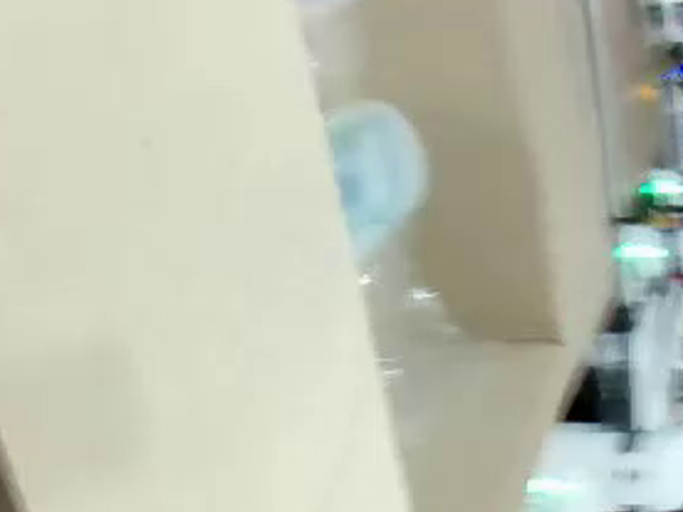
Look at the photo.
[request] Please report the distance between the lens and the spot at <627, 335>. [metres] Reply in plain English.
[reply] Roughly 2.39 metres.
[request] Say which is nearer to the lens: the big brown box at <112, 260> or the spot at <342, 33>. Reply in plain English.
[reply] The closer one is the big brown box at <112, 260>.
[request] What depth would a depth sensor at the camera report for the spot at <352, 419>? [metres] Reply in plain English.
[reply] I'd say 0.25 metres.
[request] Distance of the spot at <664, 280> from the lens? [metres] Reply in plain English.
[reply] The spot at <664, 280> sits about 2.35 metres away.
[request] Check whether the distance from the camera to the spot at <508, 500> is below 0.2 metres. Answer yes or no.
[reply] no
